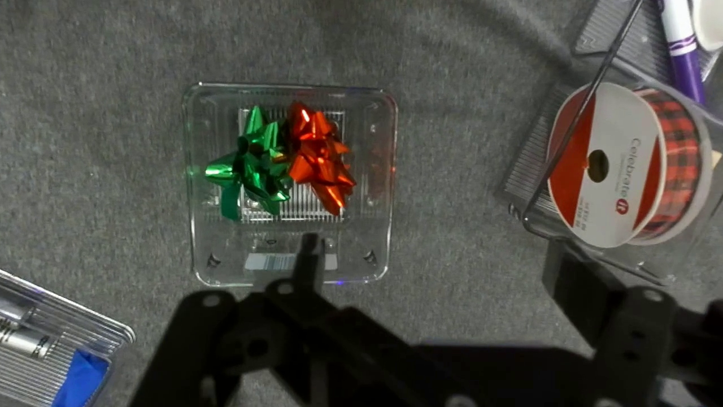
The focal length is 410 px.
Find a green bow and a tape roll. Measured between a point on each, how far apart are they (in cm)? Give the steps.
Green bow: pixel (252, 168), depth ≈ 22.0 cm
Tape roll: pixel (628, 182), depth ≈ 22.7 cm
Offset across the image ≈ 20.4 cm
Depth offset = 22.7 − 22.0 = 0.7 cm
Straight-line distance = √(offset across the image² + depth offset²) = √(20.4² + 0.7²) = 20.4 cm
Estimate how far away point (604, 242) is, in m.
0.248
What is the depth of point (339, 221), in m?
0.292
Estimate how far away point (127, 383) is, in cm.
29.9
